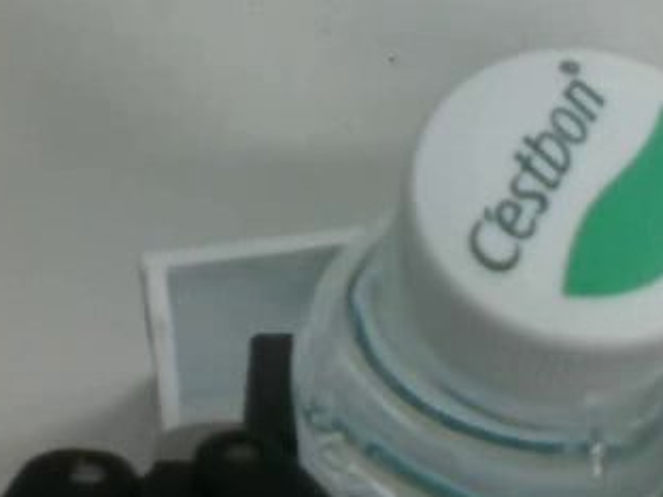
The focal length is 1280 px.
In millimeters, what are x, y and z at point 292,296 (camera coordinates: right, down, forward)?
(-8, 10, 269)

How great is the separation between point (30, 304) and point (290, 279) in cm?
9.5

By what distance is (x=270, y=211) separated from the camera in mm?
344

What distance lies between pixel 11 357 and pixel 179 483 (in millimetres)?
196

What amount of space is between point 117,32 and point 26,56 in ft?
0.09

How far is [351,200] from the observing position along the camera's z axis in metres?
0.35

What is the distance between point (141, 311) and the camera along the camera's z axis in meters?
0.33

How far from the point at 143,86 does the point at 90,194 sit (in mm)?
37

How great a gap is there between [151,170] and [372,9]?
8.3cm

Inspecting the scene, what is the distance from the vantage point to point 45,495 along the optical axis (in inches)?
4.93

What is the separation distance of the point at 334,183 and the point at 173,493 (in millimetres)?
218

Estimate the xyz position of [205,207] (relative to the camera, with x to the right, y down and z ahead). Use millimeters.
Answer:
(-34, -11, 343)

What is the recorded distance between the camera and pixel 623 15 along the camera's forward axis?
37.7 cm

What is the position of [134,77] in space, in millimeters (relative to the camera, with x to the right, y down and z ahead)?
(-56, -49, 360)

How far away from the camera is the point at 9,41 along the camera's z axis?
1.191ft

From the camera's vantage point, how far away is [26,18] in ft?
1.20

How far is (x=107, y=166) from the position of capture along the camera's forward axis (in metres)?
0.35

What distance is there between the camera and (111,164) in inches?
13.66
